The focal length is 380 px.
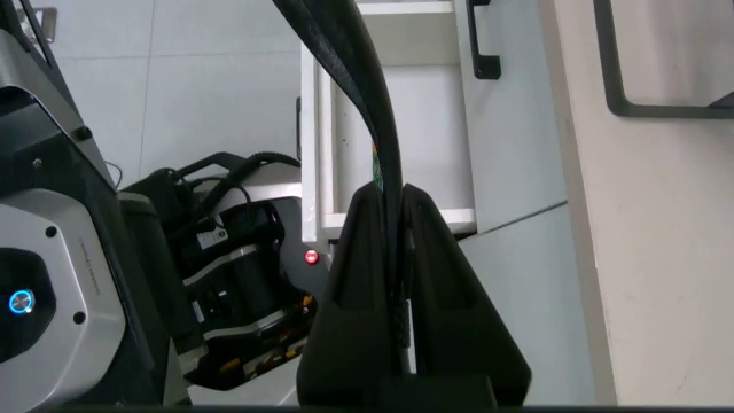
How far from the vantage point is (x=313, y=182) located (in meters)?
0.44

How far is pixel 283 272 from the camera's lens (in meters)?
0.76

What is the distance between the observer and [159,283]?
1.068 ft

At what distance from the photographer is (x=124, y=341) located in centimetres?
24.4

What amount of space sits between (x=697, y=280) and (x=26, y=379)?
366 mm

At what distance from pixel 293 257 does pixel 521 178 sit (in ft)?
1.75

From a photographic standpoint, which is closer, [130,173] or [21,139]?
[21,139]

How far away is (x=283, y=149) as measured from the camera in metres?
1.00

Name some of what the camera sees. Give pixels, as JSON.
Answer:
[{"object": "black utensil", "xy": [356, 82]}]

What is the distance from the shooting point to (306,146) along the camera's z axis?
1.466ft

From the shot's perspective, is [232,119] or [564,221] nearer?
[564,221]

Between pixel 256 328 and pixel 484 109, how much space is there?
1.965ft

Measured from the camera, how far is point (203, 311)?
689mm

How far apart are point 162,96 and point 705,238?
1.18 m

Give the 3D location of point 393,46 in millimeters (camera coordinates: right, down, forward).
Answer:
(47, -261, 604)

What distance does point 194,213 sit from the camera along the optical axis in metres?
0.72

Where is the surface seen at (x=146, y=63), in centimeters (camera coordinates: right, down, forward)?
(-62.7, -41.2, 106.3)

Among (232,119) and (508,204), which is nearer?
(508,204)
